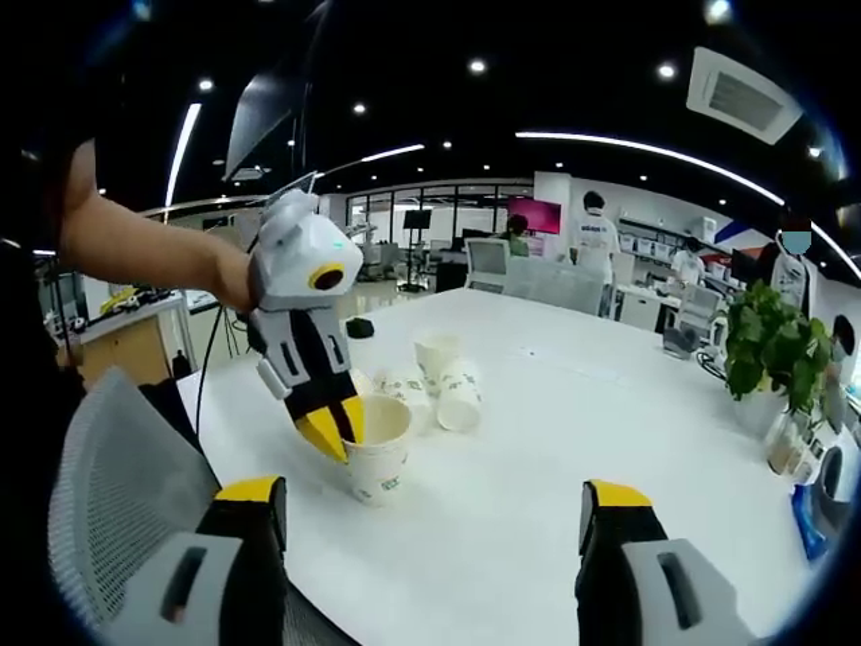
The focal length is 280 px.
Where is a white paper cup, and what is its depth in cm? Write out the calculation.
Location: (459, 409)
Edge pixels: (440, 394), (479, 394)
Span in pixels = 479 - 440 = 39 px
Real span ≈ 5.0 cm
Distance from the camera = focal length * real span / span in pixels = 280 * 5.0 / 39 = 35.9 cm
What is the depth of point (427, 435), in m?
0.35
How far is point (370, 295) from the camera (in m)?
4.38
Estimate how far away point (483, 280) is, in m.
2.34
